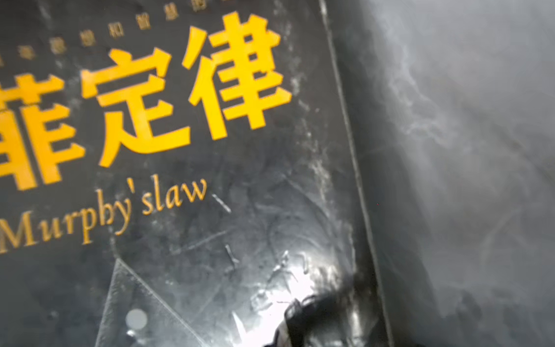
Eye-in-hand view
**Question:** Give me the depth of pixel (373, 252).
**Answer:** The depth is 3.8 inches.

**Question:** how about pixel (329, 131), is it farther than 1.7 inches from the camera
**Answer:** Yep.

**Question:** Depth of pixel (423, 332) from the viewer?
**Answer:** 3.5 inches from the camera.

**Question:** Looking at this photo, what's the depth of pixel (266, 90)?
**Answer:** Somewhere near 4.1 inches.

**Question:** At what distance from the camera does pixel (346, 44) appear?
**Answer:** 3.6 inches.

